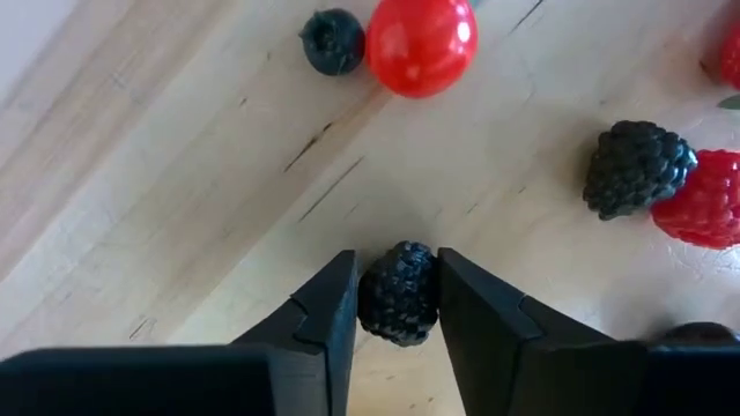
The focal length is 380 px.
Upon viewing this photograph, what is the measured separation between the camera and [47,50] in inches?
3.55

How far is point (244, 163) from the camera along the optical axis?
10.1 cm

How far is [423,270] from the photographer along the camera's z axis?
0.332 feet

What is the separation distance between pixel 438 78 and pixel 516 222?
53mm

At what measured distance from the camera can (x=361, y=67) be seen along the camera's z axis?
98mm

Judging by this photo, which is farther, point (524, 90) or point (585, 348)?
point (524, 90)

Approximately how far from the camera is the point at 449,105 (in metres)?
0.102

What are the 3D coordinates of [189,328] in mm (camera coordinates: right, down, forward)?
(-53, 36, 111)

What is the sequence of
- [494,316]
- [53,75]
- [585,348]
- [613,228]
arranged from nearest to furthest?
[585,348], [494,316], [53,75], [613,228]

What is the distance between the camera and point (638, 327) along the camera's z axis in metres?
0.126

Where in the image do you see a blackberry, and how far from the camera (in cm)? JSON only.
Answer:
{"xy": [398, 292], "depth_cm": 9.8}

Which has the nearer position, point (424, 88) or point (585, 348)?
point (585, 348)

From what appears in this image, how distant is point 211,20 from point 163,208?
0.165 ft

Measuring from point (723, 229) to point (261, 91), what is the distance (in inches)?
4.98

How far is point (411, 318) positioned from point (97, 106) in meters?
0.096

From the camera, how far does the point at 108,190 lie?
99mm

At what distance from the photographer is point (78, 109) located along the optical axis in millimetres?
94

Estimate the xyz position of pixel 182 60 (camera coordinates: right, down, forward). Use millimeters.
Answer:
(-46, -36, 93)
